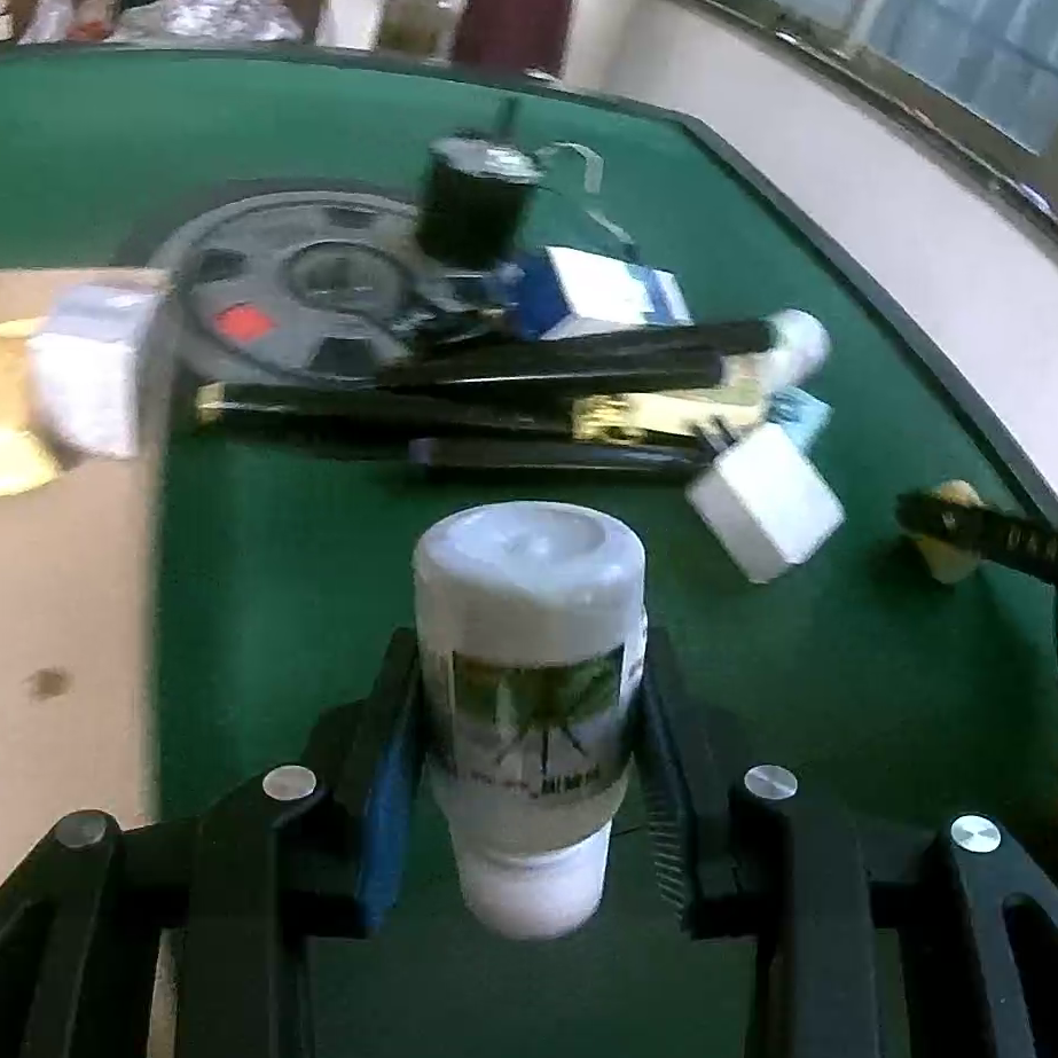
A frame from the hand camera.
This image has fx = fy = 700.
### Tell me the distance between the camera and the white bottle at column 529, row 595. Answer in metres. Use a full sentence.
The camera is separated from the white bottle at column 529, row 595 by 0.087 m.

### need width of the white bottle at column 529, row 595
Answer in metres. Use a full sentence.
The true width of the white bottle at column 529, row 595 is 0.029 m.

